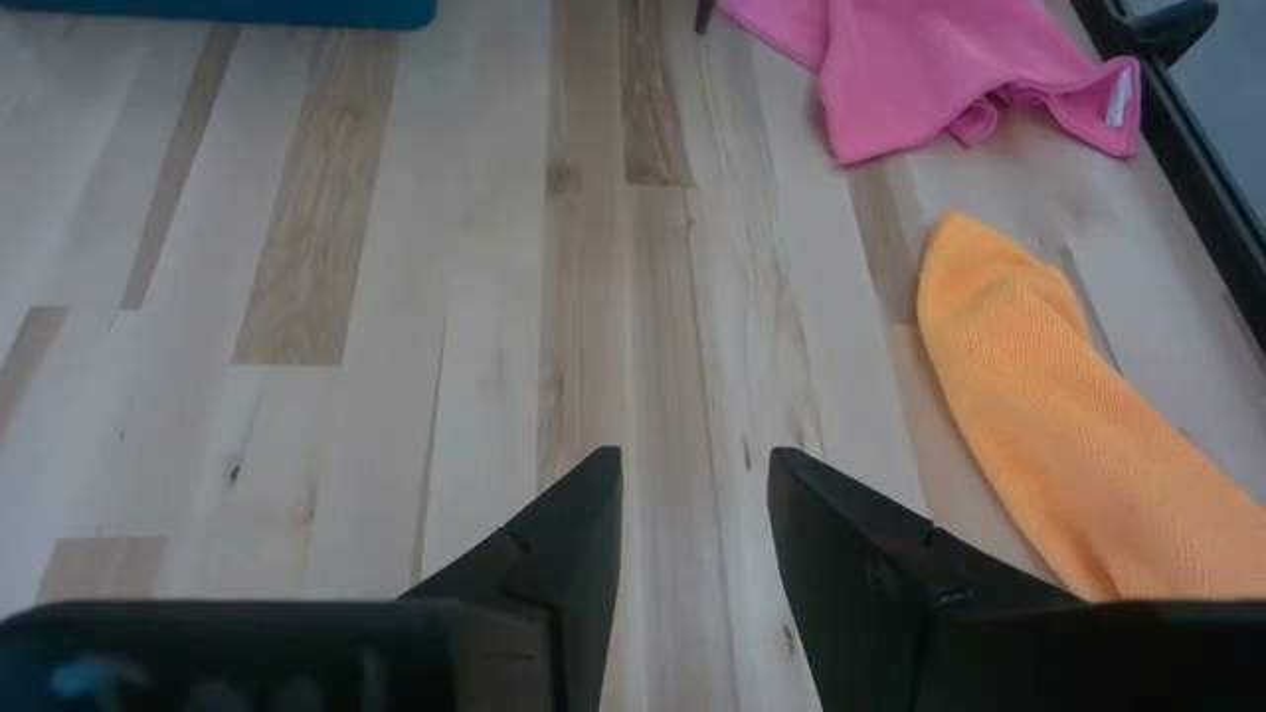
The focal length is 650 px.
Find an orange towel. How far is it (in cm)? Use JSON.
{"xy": [1144, 527], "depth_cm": 25.5}
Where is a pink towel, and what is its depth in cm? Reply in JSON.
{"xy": [920, 62], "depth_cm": 41.4}
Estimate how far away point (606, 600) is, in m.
0.087
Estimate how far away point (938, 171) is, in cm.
39.1
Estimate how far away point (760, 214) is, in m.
0.356
